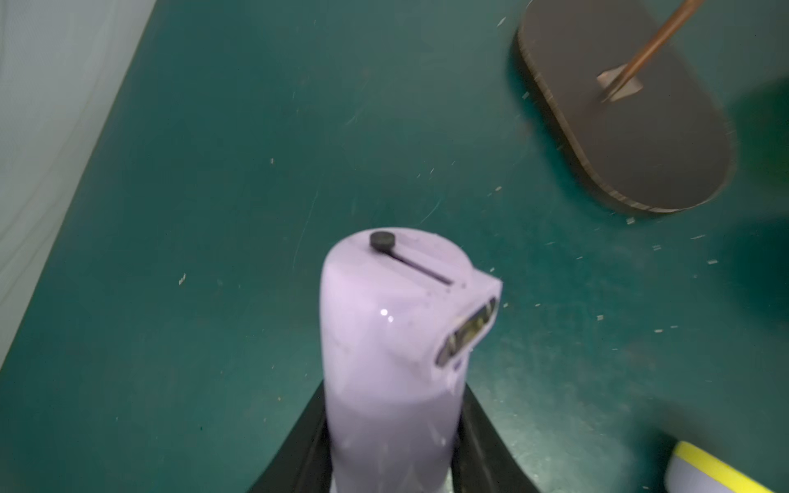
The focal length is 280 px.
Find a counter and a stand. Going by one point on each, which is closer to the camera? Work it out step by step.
Counter: at (192, 171), depth ≈ 25.7 cm
Stand: at (632, 128), depth ≈ 22.0 cm
Comparison: 22.0 < 25.7
Closer to the camera: stand
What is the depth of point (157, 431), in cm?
21.2
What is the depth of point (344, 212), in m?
0.239
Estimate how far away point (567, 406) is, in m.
0.199
